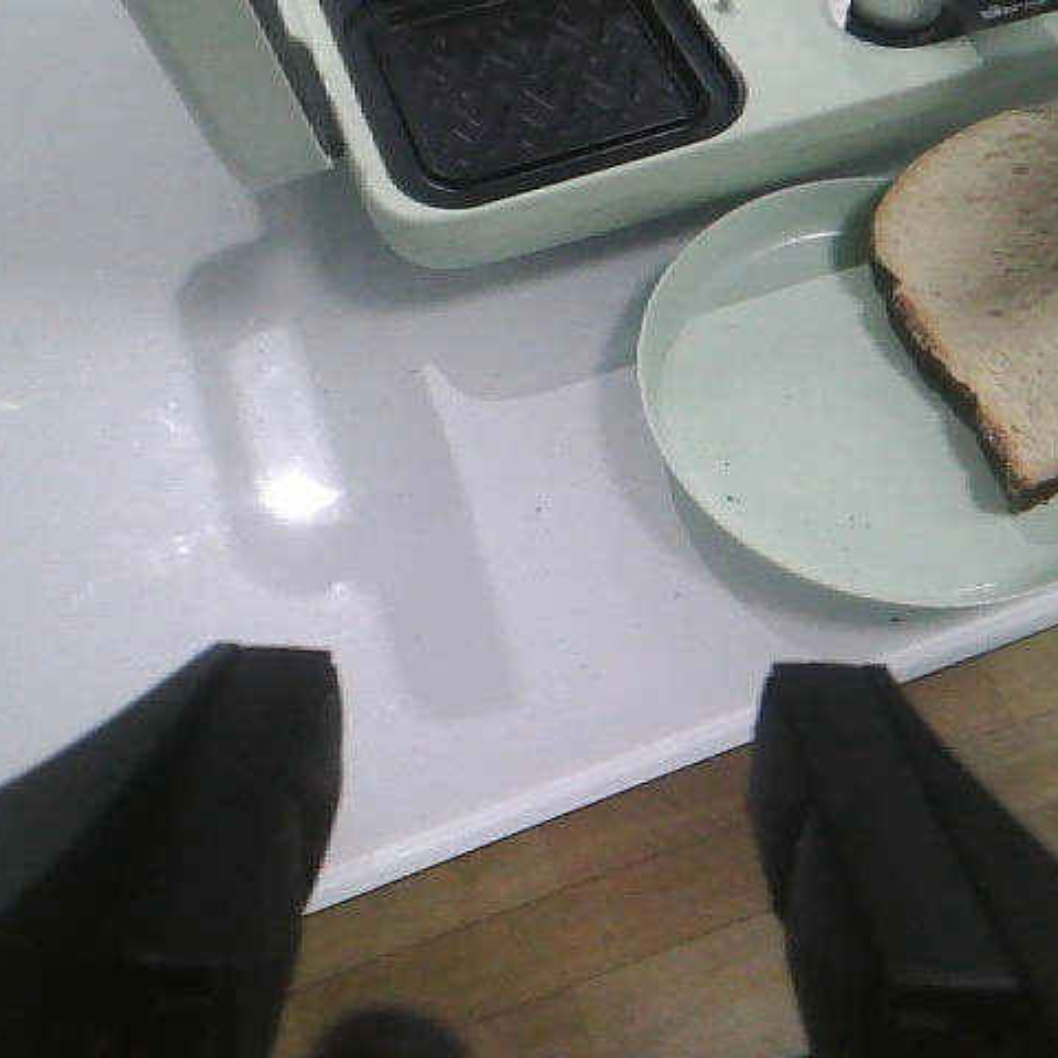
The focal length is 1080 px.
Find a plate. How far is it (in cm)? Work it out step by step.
Position in the image: (796, 419)
Opposite edges: (687, 246), (1051, 583)
Size in the image = sqrt((1051 - 687)**2 + (583 - 246)**2) = 496 px
True size ~ 17.8 cm
Distance = focal length * true size / size in the image = 1080 * 17.8 / 496 = 38.8 cm
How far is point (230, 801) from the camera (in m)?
0.09
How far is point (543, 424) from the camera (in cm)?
40.4
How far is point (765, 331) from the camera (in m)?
0.42
